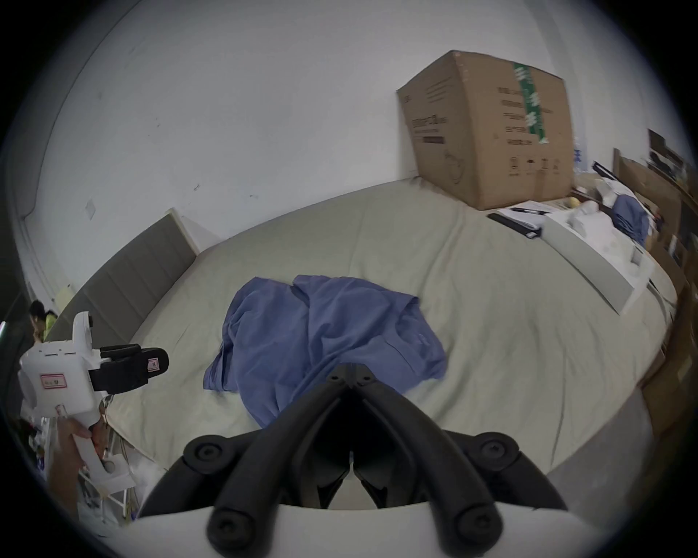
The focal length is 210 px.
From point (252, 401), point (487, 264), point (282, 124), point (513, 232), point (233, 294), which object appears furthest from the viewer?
point (282, 124)

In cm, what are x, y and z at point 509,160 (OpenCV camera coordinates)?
(48.2, -35.8, 42.7)

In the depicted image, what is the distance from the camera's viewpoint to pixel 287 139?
0.878m

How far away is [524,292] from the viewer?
271mm

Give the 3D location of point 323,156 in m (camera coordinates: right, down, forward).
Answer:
(-0.130, -0.636, 0.948)

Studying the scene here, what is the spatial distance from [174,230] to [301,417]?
4.831 feet

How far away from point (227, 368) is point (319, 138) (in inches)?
41.43

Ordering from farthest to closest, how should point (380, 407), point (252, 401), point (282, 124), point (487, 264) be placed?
point (282, 124), point (487, 264), point (252, 401), point (380, 407)

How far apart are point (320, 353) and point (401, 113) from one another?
1143 mm

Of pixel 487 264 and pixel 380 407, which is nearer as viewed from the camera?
pixel 380 407

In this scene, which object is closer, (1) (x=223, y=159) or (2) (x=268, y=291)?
(2) (x=268, y=291)

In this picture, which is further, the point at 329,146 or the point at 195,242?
the point at 195,242

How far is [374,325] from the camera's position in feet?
0.984

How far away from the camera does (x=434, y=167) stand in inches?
30.08

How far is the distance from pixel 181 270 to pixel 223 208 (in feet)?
1.518

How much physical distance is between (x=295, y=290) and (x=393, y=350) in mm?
253

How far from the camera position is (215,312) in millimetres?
491

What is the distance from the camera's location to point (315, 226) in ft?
2.484

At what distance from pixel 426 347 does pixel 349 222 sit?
0.523 meters

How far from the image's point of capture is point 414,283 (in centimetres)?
36.9

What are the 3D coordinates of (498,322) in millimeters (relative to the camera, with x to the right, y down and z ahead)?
(226, 64, 254)

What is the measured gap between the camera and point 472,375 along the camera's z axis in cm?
21.3

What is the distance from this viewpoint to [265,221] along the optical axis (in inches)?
44.64
